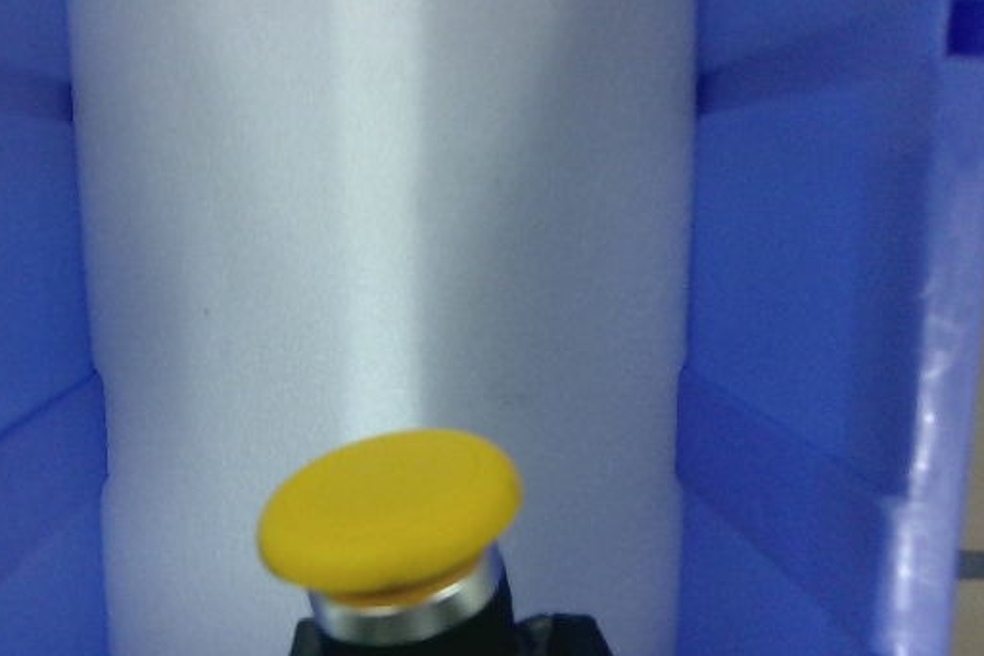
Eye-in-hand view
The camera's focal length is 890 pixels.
Prompt: depth from camera for the yellow-capped button @ x=390, y=505
Give it in centimetres.
Response: The camera is separated from the yellow-capped button @ x=390, y=505 by 13.3 cm.

Prompt: Judging by the image, how wide do you think the yellow-capped button @ x=390, y=505 is in centimetres?
Response: The width across the yellow-capped button @ x=390, y=505 works out to 3.9 cm.

